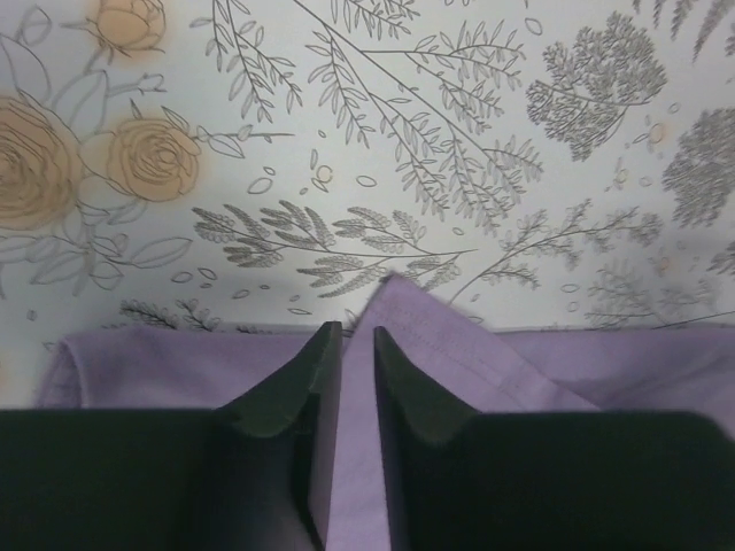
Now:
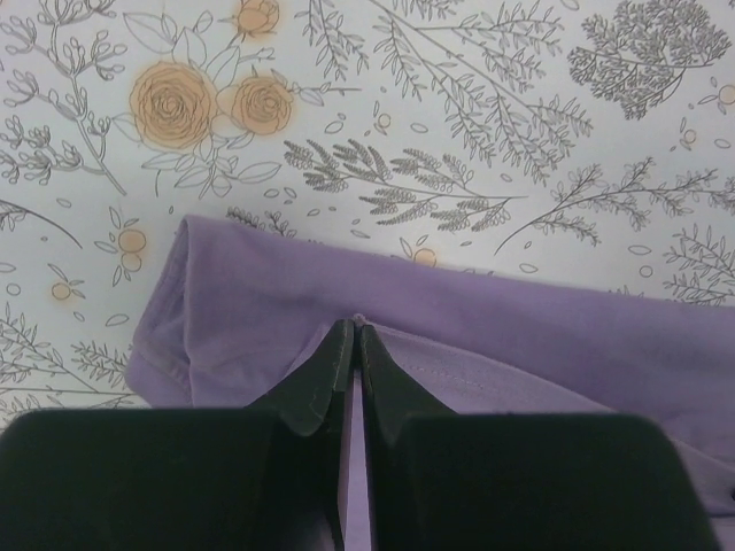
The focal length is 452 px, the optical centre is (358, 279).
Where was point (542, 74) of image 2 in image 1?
[500, 112]
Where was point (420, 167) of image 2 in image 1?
[368, 227]
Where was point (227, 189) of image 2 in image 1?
[117, 279]
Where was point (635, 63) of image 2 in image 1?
[587, 100]
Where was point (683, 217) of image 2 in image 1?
[607, 253]
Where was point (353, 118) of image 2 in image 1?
[284, 173]
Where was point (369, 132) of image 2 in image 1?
[306, 190]
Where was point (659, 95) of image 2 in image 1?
[603, 135]
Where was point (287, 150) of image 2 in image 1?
[198, 221]
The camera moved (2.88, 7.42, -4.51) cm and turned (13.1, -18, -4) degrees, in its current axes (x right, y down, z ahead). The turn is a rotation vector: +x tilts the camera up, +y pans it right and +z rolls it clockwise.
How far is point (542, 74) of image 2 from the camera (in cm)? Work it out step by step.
In image 1: (500, 112)
Lens distortion: small
With the camera's turn undone = (500, 112) rotated by (-13.1, 18, 4) degrees = (675, 221)
Shift in y = 221 - 74 = 147 px
Pixels from centre = 221 - 279 = -58 px
Depth = (focal length * move down - pixels from centre * move ahead) / shift = (452 * 7.42 - (-58) * (-4.51)) / 147 = (3353.84 - 261.58) / 147 = 3092.26 / 147 = 21.0 cm
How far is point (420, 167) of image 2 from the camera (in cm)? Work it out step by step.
In image 1: (368, 227)
Lens distortion: small
With the camera's turn undone = (368, 227) rotated by (-13.1, 18, 4) degrees = (517, 338)
Shift in y = 338 - 167 = 171 px
Pixels from centre = 338 - 279 = 59 px
Depth = (focal length * move down - pixels from centre * move ahead) / shift = (452 * 7.42 - 59 * (-4.51)) / 171 = (3353.84 - (-266.09)) / 171 = 3619.93 / 171 = 21.2 cm
